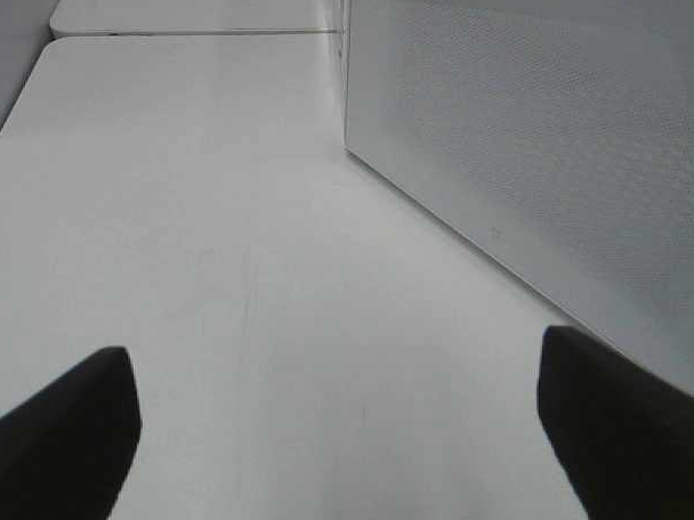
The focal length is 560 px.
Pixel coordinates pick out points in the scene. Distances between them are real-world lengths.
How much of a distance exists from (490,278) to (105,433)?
37.9cm

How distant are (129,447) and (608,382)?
0.302 ft

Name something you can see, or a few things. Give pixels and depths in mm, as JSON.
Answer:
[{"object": "white perforated panel", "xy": [547, 139], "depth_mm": 358}, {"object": "table", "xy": [183, 218], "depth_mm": 484}]

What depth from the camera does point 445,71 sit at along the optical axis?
0.394 meters

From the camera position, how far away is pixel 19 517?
3.14 inches

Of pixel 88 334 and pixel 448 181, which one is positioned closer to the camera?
pixel 88 334

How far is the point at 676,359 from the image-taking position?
0.373m

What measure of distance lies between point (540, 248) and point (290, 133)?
27.4 centimetres

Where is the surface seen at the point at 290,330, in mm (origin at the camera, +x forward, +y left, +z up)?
(415, 41, -51)

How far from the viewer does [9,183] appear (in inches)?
19.94

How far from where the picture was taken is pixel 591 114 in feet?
1.068

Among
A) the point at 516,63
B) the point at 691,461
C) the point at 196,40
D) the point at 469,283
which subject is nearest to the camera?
the point at 691,461

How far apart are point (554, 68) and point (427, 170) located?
0.491ft

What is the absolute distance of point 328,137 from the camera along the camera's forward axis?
56.0 cm

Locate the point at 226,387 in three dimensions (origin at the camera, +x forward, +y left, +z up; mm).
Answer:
(384, 81, -86)

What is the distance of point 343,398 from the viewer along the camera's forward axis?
15.01 inches

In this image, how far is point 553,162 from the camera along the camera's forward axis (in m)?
0.364

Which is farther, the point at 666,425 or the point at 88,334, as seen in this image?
the point at 88,334
